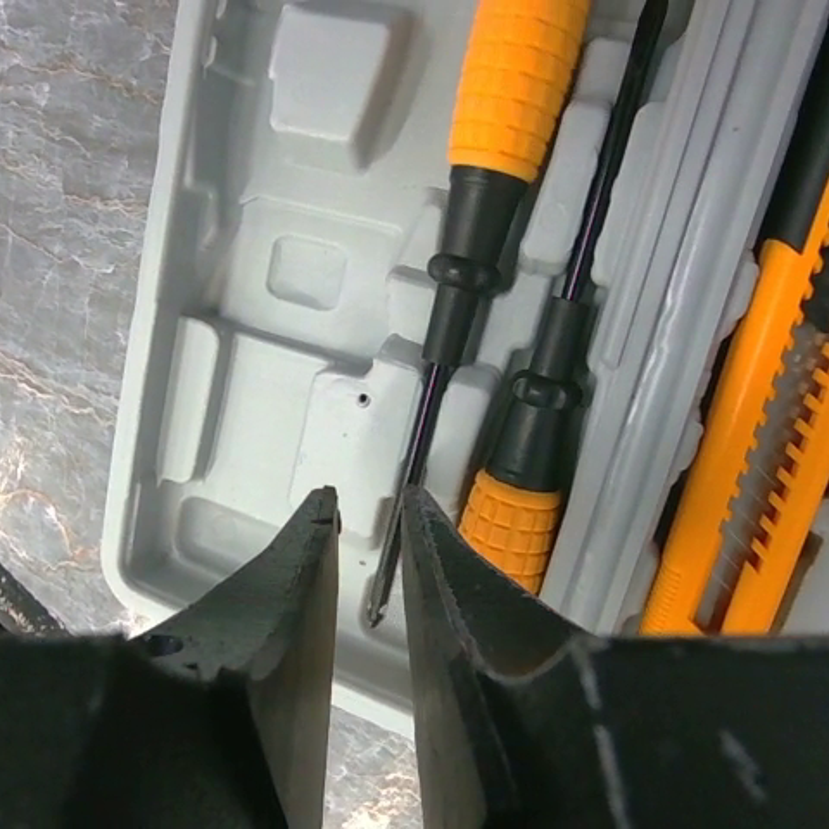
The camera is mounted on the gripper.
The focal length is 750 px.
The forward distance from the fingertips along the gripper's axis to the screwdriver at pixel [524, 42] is seven centimetres.
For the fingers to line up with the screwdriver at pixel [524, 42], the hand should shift three centimetres to the right.
